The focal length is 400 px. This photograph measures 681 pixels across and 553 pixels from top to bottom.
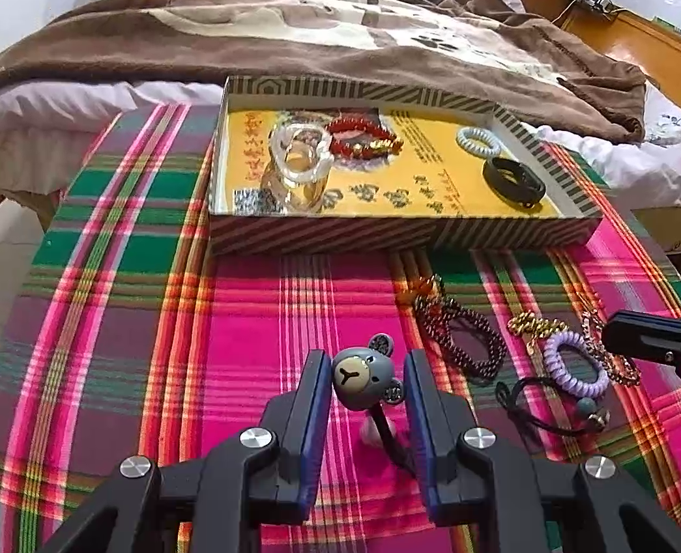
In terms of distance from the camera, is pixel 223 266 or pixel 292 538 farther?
pixel 223 266

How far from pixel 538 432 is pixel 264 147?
1.022 ft

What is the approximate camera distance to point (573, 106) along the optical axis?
0.83m

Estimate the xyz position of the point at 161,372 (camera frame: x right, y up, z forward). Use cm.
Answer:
(-9.4, -5.1, 19.2)

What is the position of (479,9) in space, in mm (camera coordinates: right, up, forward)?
(682, 1343, 1597)

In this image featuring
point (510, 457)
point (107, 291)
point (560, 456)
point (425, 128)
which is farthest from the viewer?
point (425, 128)

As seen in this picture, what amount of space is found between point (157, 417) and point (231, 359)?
0.168ft

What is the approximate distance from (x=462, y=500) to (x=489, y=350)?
18.1cm

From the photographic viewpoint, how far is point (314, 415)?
9.0cm

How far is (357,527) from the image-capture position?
15.4 centimetres

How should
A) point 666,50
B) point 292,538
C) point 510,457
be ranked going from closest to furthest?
point 510,457 < point 292,538 < point 666,50

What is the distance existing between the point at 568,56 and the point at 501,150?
124.0 cm

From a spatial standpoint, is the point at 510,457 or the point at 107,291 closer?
the point at 510,457

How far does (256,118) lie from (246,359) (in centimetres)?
27.3

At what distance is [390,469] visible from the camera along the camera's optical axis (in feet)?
0.58

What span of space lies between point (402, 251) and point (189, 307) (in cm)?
15.0

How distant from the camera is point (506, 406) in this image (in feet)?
0.67

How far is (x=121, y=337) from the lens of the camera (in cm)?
19.9

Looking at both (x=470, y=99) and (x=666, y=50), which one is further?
(x=666, y=50)

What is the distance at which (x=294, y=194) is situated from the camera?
270mm

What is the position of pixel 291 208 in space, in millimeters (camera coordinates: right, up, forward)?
(-34, 46, 272)

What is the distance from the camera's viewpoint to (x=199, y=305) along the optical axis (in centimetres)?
22.4

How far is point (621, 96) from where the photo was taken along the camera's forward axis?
930 millimetres
